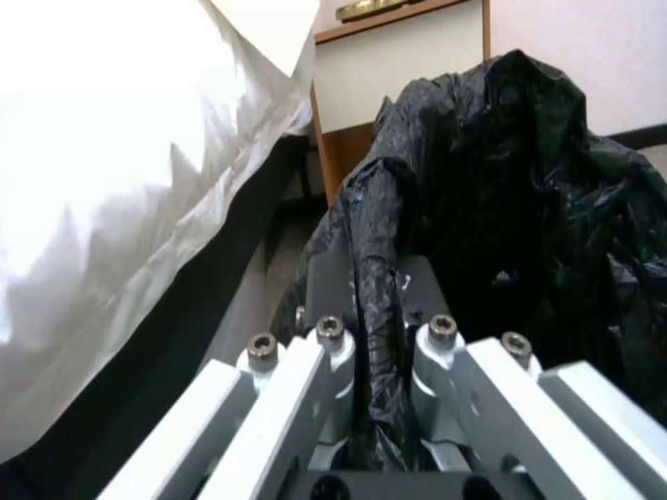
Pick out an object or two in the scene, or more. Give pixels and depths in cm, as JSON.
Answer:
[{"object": "crinkly black bag", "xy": [528, 174], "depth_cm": 17.1}]

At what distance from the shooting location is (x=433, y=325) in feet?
0.303

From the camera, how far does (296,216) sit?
47.04 inches

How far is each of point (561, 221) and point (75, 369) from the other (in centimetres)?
28.4

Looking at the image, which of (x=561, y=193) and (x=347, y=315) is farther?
(x=561, y=193)

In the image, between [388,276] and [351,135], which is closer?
[388,276]

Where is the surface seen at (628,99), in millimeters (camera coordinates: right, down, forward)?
(867, -328, 986)

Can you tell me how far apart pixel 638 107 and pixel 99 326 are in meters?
1.351

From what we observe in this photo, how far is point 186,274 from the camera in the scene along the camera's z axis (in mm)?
365

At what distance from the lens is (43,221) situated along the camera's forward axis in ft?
0.593

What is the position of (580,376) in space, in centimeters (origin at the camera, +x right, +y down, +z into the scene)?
(5.6, 2.2, 7.5)

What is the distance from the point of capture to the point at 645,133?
3.303 feet

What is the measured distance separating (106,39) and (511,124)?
0.965ft

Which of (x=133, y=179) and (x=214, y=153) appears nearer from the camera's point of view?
(x=133, y=179)

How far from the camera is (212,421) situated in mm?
72

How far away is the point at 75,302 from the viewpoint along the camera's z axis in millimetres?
197

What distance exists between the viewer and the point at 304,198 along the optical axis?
1186 mm

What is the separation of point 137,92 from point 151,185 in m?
0.063
